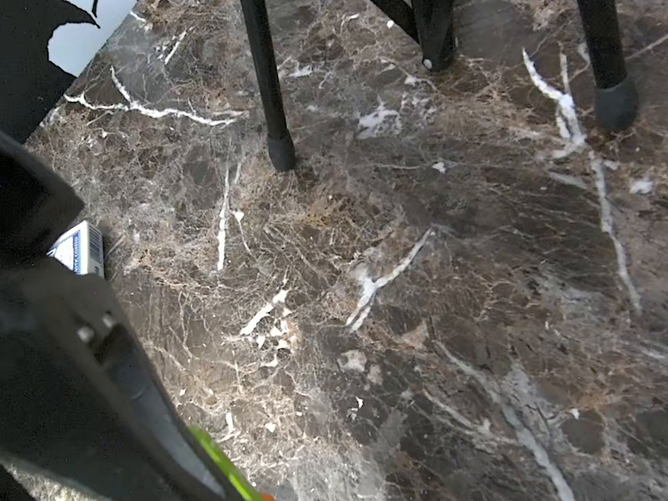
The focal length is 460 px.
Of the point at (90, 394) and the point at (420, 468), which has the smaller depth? point at (90, 394)
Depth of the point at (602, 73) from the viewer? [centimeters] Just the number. 24.5
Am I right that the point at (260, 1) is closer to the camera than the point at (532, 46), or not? yes
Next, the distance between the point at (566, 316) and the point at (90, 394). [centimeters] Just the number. 21.5
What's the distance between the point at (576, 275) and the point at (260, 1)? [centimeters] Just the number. 20.9
